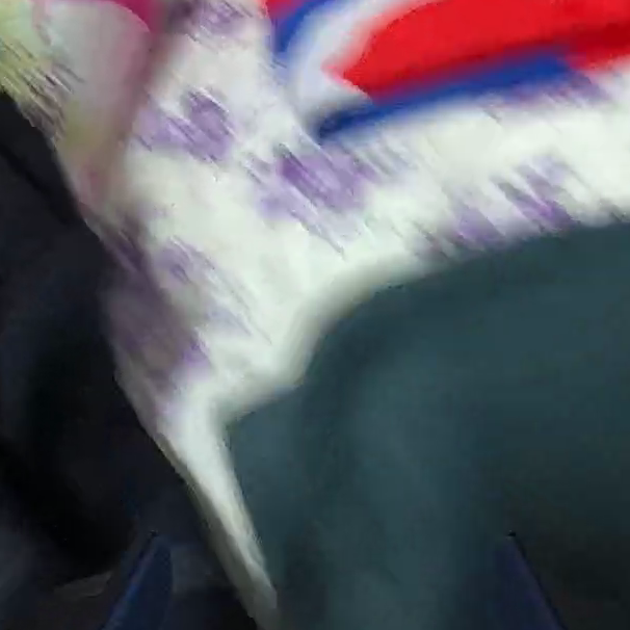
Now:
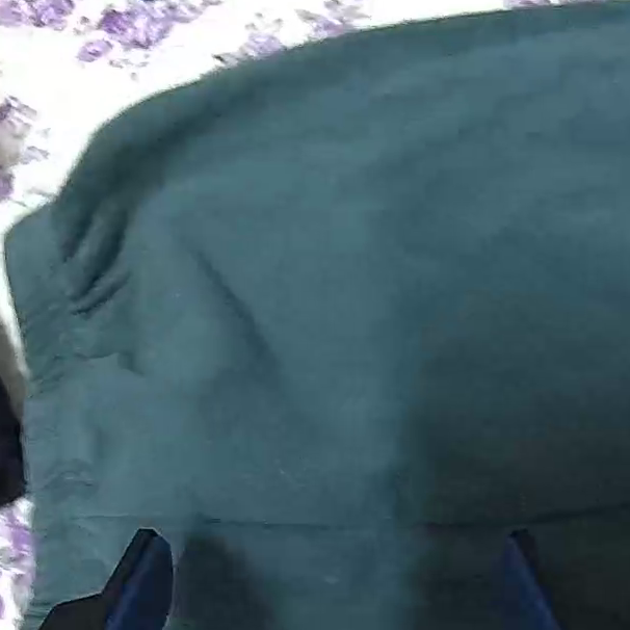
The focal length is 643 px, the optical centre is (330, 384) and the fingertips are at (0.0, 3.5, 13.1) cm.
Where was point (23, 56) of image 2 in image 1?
[188, 195]
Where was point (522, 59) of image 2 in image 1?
out of view
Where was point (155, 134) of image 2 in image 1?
[402, 334]
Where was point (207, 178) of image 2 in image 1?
[446, 376]
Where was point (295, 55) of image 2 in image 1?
[523, 252]
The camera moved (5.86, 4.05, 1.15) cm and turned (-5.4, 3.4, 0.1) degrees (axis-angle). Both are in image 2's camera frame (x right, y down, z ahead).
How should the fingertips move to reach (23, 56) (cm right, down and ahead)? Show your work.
In image 1: (188, 195)
Lens distortion: too large to triangulate
Depth by eye ≈ 22.1 cm
Right of the camera ≈ -12.9 cm
Down from the camera ≈ -13.7 cm
Offset = (right, down, depth) − fingertips = (-12.9, -13.7, 22.1) − (0.0, 3.5, 13.1) = (-12.9, -17.2, 9.0) cm
If I closed now, would that point be between the fingertips? no
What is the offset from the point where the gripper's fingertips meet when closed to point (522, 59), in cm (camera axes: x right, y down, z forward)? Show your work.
In image 1: out of view, so can't triangulate
Depth by eye ≈ 15.7 cm
Right of the camera ≈ 5.3 cm
Down from the camera ≈ -9.0 cm
Offset = (right, down, depth) − fingertips = (5.3, -9.0, 15.7) − (0.0, 3.5, 13.1) = (5.3, -12.5, 2.6) cm
If I closed now, would that point be between the fingertips? no
